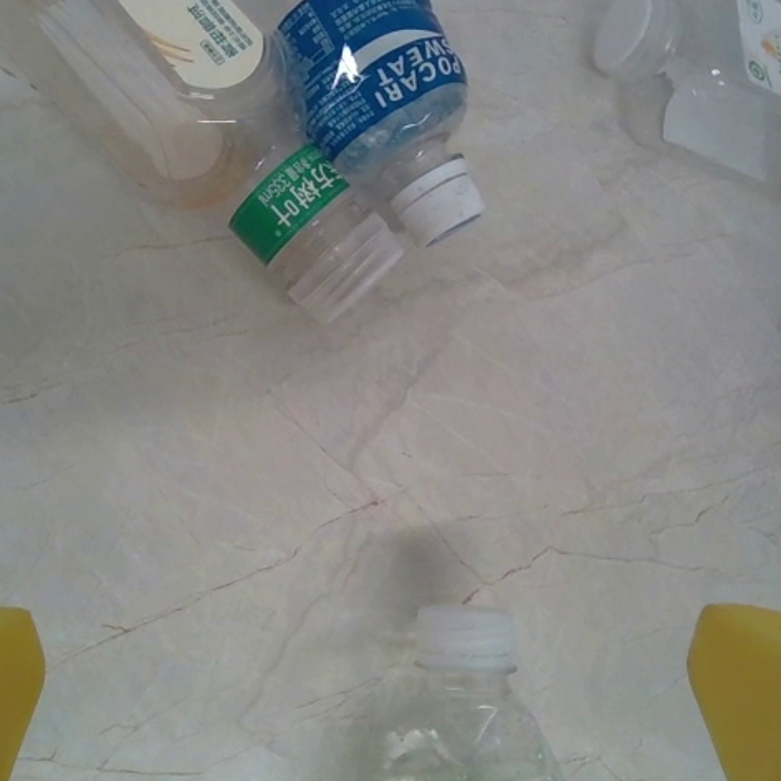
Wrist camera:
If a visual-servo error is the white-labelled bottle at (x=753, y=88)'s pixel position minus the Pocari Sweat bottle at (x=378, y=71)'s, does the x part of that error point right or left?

right

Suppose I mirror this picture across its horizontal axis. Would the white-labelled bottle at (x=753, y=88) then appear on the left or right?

right

